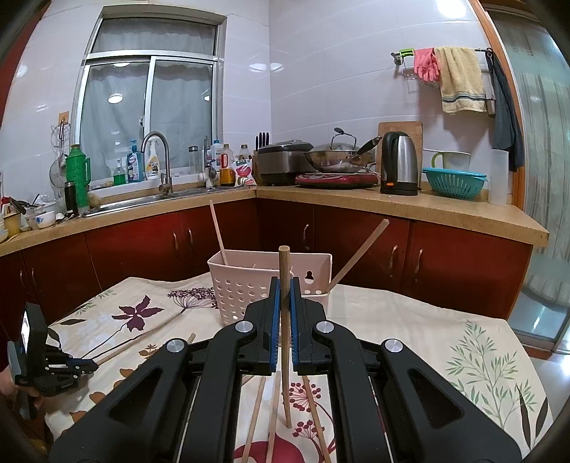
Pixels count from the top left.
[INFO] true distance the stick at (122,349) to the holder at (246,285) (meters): 0.286
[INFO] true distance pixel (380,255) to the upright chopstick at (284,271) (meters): 0.582
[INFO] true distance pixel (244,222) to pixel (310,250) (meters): 0.367
